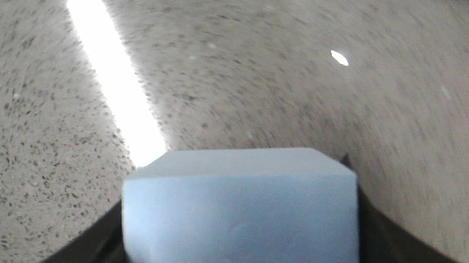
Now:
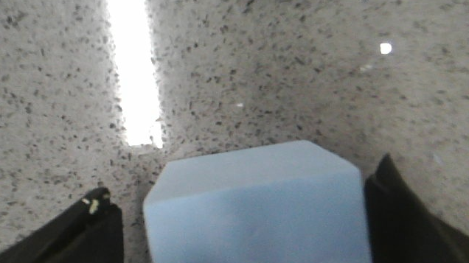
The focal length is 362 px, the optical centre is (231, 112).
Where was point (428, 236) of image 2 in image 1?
on the gripper
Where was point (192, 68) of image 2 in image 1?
[151, 42]
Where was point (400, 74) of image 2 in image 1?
[293, 7]
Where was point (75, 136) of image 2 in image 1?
[87, 110]
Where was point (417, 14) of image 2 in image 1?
out of view
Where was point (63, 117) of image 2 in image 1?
[76, 99]
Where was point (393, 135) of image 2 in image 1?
[301, 49]
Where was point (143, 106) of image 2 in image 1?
[126, 77]
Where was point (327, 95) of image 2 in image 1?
[248, 35]
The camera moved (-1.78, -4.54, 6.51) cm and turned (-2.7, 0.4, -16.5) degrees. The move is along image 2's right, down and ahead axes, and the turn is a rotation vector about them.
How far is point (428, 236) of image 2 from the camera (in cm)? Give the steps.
Same point in image 1: it moves with the camera, so can't triangulate
Depth by eye ≈ 8.1 cm
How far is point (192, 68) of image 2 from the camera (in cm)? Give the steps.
Same point in image 1: (151, 42)
Lens distortion: small
Corrected for the turn = (151, 42) rotated by (2.7, -0.4, 16.5) degrees = (173, 4)
Parallax in y = 4 − 68 = -64 px
Pixels from centre = 4 − 112 = -108 px
Depth = (focal length × move down − pixels from centre × move ahead) / parallax = (362 × (-4.54) − (-108) × 6.51) / (-64) = (-1643.48 − (-703.08)) / (-64) = -940.4 / (-64) = 14.7 cm
